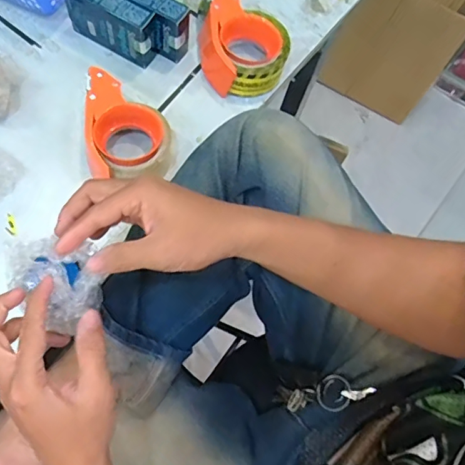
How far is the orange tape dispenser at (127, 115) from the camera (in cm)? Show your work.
Opposite edges: (100, 67), (100, 178)
Physical span ≈ 13.6 cm
Span in the image = 178 − 67 = 111 px
Focal length ≈ 490 px
Depth = focal length × physical span / span in the image = 490 × 13.6 / 111 = 60.0 cm
